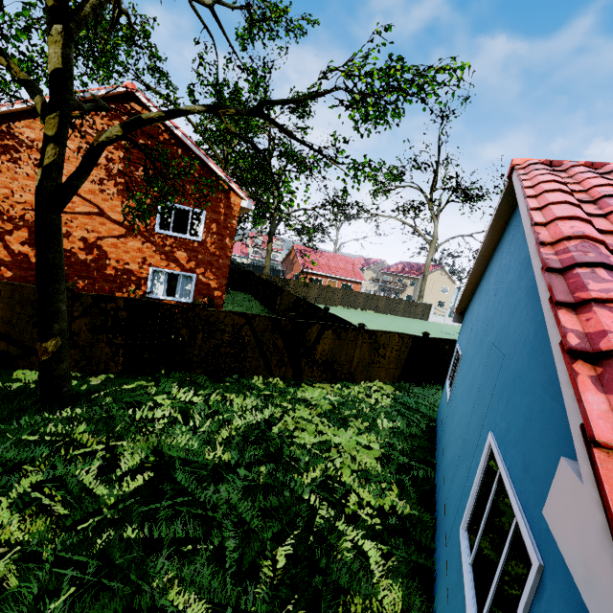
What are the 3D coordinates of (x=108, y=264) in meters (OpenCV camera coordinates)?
(-8.67, -1.83, 13.43)

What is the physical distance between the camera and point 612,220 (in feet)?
9.75

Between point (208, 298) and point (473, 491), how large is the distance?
13641mm

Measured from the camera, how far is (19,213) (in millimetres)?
12023

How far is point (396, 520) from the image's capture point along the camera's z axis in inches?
241

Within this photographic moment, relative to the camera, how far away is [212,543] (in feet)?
15.9

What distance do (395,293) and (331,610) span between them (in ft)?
219

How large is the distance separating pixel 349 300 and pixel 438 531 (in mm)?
33941

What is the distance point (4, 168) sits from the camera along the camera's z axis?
38.1 feet

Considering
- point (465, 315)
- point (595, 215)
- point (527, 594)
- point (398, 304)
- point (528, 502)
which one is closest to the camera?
point (527, 594)

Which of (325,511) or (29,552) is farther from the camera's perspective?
(325,511)

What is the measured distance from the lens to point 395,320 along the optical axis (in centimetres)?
3700

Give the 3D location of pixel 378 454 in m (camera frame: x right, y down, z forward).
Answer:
(1.85, 3.78, 7.83)

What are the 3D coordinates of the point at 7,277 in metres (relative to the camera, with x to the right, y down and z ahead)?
(-11.99, -1.17, 12.28)

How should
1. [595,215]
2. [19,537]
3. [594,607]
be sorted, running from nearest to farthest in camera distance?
[594,607], [595,215], [19,537]

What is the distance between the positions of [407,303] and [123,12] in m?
38.8

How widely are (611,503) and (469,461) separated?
4.01 meters

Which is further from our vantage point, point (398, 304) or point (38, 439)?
point (398, 304)

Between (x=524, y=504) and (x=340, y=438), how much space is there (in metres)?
6.51

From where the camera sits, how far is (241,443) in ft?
24.2

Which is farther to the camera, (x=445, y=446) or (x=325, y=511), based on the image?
(x=445, y=446)

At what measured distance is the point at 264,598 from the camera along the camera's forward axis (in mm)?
4188

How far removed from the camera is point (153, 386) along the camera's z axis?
9.11 meters
